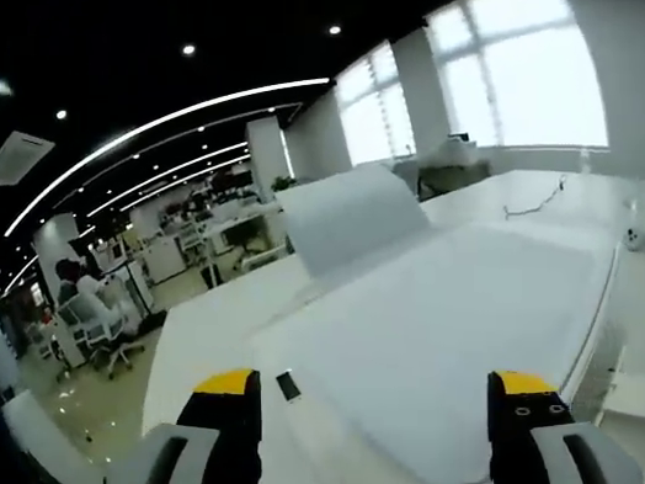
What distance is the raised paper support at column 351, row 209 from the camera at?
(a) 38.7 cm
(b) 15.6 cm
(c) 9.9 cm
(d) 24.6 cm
(a)
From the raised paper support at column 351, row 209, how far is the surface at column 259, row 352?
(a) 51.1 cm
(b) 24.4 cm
(b)
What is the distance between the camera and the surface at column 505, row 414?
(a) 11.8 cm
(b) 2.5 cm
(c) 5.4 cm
(c)
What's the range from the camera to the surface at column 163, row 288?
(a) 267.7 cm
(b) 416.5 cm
(b)
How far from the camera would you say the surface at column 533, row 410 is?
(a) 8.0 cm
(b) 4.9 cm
(b)
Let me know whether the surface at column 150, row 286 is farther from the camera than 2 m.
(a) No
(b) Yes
(b)
